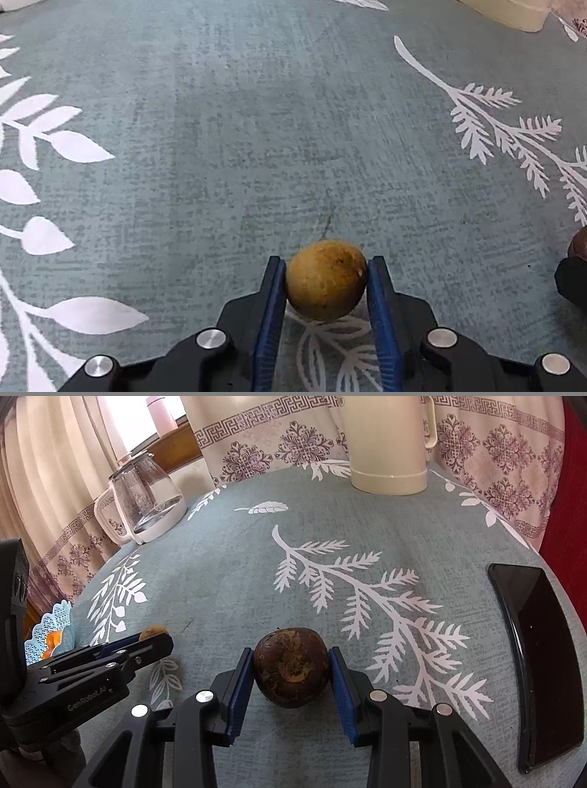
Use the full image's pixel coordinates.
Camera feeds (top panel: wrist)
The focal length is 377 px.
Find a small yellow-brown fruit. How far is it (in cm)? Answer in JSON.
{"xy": [326, 287], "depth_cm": 10.7}
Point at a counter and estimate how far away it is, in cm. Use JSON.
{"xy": [218, 116], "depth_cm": 18.1}
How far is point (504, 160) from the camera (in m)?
0.19
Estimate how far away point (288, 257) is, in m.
0.14
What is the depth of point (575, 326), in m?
0.14
